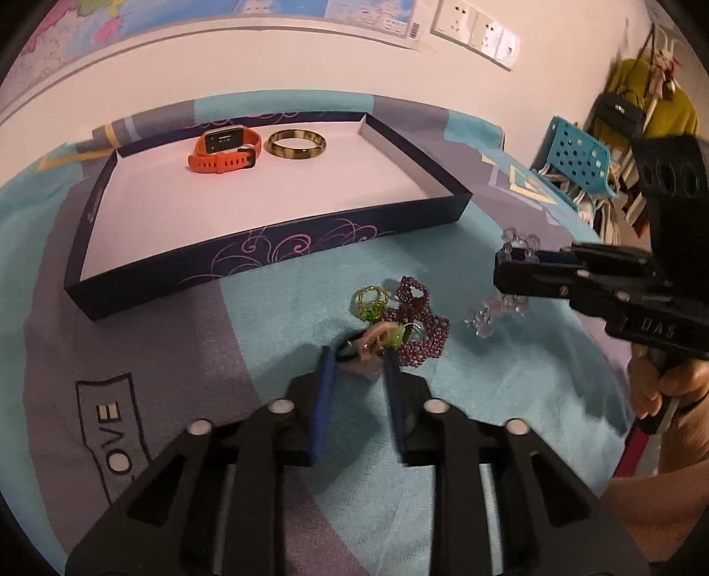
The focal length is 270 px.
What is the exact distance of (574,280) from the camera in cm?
10.2

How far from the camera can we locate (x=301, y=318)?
0.461 feet

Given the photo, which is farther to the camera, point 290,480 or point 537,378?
point 537,378

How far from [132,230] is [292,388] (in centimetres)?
16.9

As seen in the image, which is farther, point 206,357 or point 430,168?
point 430,168

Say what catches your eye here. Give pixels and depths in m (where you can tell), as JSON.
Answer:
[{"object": "green-gold ring", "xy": [371, 304]}, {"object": "brown bangle", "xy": [295, 145]}, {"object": "black ring", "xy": [346, 352]}, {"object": "pink ring", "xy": [372, 341]}, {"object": "dark blue tray", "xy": [265, 262], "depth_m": 0.154}, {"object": "blue perforated basket", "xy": [576, 155]}]

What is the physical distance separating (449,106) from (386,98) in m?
0.155

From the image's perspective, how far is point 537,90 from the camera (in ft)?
1.487

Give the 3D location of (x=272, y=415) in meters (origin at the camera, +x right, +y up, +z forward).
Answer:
(-0.026, -0.039, 0.074)

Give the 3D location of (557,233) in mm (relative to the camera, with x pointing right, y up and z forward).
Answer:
(264, 69, 283)

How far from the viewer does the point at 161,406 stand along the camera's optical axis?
93 millimetres

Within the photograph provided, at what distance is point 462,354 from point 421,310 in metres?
0.036

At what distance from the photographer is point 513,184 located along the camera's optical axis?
34.2 centimetres

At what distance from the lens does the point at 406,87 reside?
14.01 inches

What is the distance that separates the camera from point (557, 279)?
0.109 m

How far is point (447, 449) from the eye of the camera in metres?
0.059

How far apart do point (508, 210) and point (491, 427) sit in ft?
0.930

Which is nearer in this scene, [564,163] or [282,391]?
[282,391]
